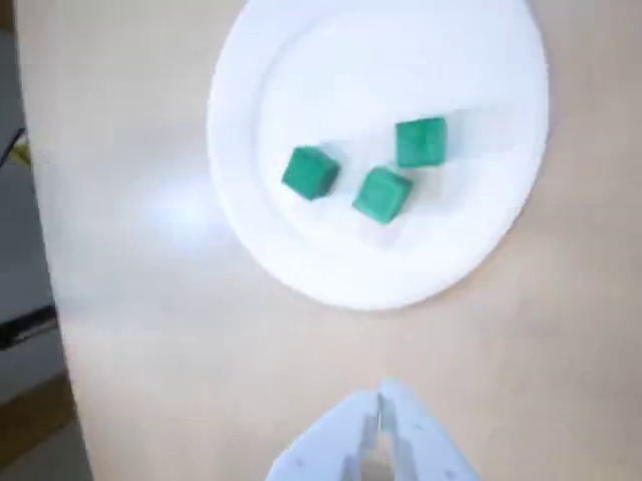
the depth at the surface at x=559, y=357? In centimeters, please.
16.7
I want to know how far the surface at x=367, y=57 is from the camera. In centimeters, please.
17.0
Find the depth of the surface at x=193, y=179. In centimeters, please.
22.7
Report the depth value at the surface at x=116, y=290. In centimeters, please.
28.3
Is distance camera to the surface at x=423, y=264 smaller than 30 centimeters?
yes
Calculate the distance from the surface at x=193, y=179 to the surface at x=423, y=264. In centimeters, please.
15.1
